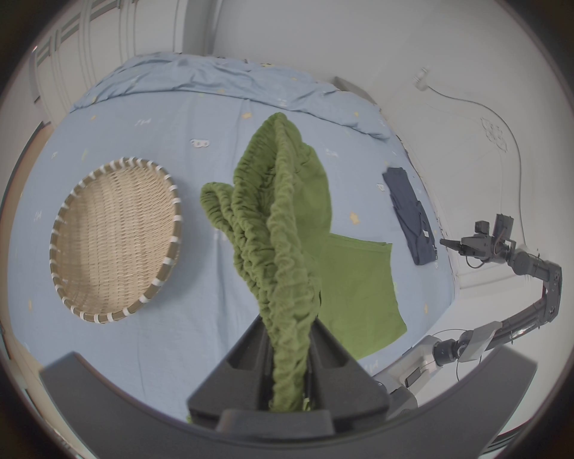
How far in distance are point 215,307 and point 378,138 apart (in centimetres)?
100.7

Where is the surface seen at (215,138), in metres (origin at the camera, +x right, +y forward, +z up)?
(-0.186, 0.347, 0.238)

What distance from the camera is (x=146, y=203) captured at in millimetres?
228

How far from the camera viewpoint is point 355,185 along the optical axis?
18.38 inches

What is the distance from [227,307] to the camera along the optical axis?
0.238m

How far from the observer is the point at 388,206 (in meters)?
0.500

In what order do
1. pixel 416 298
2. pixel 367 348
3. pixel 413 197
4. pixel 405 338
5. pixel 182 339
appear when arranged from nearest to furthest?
1. pixel 182 339
2. pixel 367 348
3. pixel 405 338
4. pixel 416 298
5. pixel 413 197

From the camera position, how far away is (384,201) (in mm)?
500

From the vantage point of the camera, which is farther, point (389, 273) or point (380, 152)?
point (380, 152)

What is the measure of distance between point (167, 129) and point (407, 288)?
2.807 feet

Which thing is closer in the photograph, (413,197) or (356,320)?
(356,320)

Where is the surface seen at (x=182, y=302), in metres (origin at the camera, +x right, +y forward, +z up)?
(-0.174, 0.214, -0.122)

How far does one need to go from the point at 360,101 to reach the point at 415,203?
638mm

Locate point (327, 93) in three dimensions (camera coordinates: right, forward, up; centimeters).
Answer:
(19.3, 57.4, 65.0)

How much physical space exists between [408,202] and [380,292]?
1.440 feet

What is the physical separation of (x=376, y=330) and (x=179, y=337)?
418 millimetres

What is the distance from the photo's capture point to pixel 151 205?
230mm

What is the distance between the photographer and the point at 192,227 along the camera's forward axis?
0.858 feet

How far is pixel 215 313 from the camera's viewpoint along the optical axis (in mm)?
228

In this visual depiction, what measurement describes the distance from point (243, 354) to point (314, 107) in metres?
0.741

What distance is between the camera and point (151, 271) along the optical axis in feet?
0.655

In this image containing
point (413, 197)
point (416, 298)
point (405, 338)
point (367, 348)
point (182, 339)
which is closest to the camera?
point (182, 339)

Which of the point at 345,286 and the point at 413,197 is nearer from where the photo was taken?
the point at 345,286
